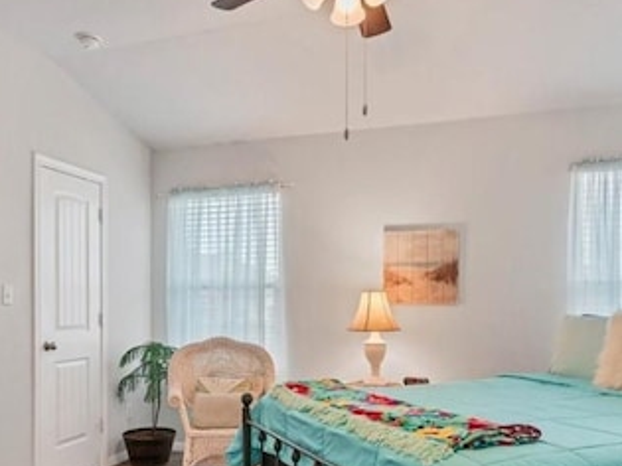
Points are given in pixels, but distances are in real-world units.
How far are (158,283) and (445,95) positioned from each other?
103 inches

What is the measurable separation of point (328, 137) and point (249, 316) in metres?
1.50

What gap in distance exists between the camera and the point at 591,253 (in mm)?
4111

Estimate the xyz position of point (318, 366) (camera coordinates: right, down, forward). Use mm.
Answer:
(53, 1020, 4530)

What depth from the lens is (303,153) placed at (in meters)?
4.73

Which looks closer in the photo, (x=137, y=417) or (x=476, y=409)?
(x=476, y=409)

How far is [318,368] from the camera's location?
453 cm

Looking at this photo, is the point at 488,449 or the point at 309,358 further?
the point at 309,358

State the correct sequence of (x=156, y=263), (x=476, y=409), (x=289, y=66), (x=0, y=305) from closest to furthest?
(x=476, y=409) < (x=0, y=305) < (x=289, y=66) < (x=156, y=263)

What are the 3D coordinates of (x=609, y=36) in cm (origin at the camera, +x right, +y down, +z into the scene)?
(161, -105, 358)

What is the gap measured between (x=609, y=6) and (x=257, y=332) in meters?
3.00

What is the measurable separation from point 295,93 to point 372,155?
75cm

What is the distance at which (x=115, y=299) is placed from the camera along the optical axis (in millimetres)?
4447

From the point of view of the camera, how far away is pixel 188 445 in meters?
3.61

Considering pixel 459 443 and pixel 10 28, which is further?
pixel 10 28

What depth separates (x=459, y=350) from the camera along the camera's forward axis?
4289 mm

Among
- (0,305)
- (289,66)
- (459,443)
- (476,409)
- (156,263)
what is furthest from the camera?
(156,263)

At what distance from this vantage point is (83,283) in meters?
4.10

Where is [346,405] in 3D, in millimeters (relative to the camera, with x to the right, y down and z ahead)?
(138, 687, 2352)

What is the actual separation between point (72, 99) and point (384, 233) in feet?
7.81

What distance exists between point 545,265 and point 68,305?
322 cm

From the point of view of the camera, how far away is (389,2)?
11.4 feet

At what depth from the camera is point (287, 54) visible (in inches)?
153
